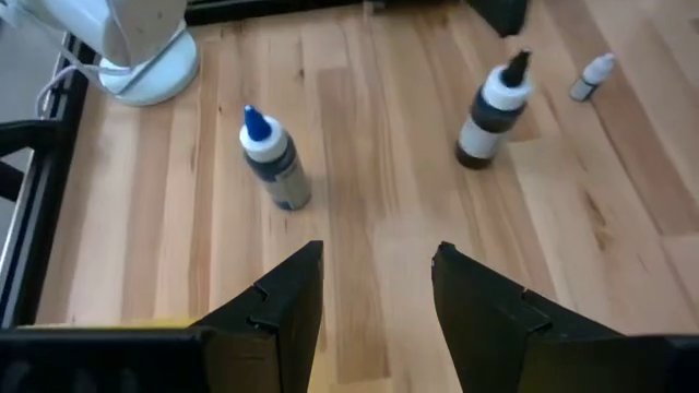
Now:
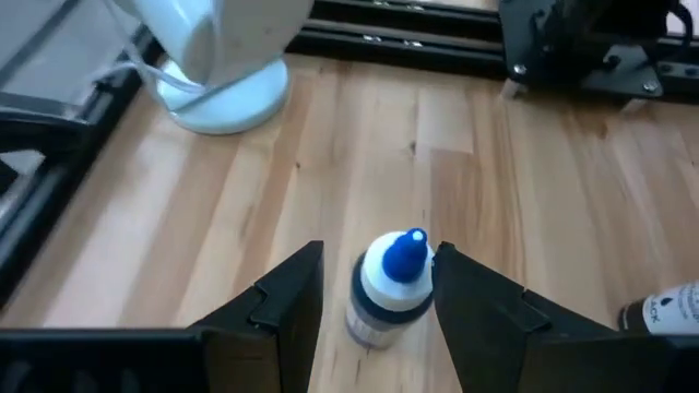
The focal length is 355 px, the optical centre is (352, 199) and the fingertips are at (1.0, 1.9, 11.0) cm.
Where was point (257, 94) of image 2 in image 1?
[175, 65]
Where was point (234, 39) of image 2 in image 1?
[136, 27]
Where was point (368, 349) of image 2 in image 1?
[290, 211]
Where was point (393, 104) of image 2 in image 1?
[282, 44]
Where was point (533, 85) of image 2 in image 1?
[387, 1]
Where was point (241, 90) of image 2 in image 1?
[162, 64]
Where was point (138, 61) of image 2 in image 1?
[76, 63]
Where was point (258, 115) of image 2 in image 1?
[181, 81]
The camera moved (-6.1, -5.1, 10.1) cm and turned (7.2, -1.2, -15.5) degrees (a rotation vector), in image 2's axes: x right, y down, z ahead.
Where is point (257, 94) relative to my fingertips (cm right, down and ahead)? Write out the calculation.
Same point in image 1: (175, 65)
Lens distortion: small
Corrected for the turn = (175, 65) rotated by (-7.2, 1.2, 15.5) degrees = (226, 76)
Shift in x = 226 - 257 = -31 px
Pixels from centre = 226 - 352 = -126 px
Depth = (focal length · move right - pixels from centre · move ahead) / shift = (355 · (-6.1) - (-126) · 10.1) / (-31) = (-2165.5 - (-1272.6)) / (-31) = -892.9 / (-31) = 28.8 cm
Right of the camera = (x - centre x) · depth / focal length = (257 - 352) · 28.8 / 355 = -7.7 cm
Down from the camera = (y - centre y) · depth / focal length = (94 - 199) · 28.8 / 355 = -8.5 cm
Offset = (right, down, depth) - fingertips = (-7.7, -8.5, 28.8) - (1.0, 1.9, 11.0) = (-8.7, -10.4, 17.8) cm
Would the fingertips close on that exact spot? no
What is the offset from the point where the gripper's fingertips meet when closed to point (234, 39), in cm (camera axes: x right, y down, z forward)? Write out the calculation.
Same point in image 1: (136, 27)
Lens distortion: small
Corrected for the turn = (136, 27) rotated by (-7.2, 1.2, 15.5) degrees = (202, 34)
Shift in x = 202 - 234 = -32 px
Pixels from centre = 202 - 352 = -150 px
Depth = (focal length · move right - pixels from centre · move ahead) / shift = (355 · (-6.1) - (-150) · 10.1) / (-32) = (-2165.5 - (-1515)) / (-32) = -650.5 / (-32) = 20.3 cm
Right of the camera ≈ -6.8 cm
Down from the camera ≈ -9.3 cm
Offset = (right, down, depth) - fingertips = (-6.8, -9.3, 20.3) - (1.0, 1.9, 11.0) = (-7.8, -11.2, 9.3) cm
Would the fingertips close on that exact spot? no
